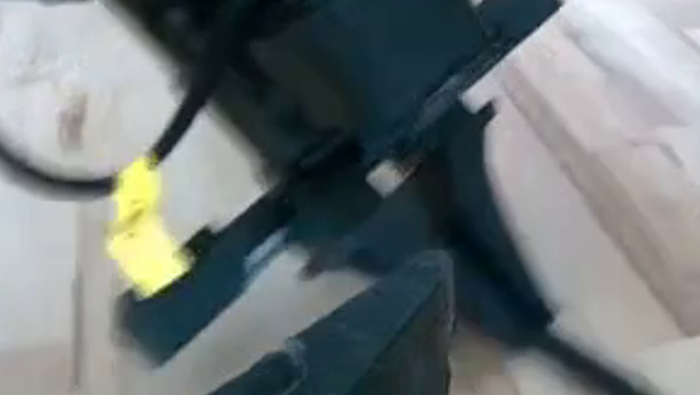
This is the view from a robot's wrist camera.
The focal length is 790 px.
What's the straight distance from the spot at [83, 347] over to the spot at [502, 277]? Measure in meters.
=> 0.139 meters.
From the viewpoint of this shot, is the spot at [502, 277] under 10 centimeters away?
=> No.
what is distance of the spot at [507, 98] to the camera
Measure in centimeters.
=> 41.3 centimeters.
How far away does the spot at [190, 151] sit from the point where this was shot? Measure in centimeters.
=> 37.6 centimeters.
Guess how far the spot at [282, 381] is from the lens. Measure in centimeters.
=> 7.3 centimeters.
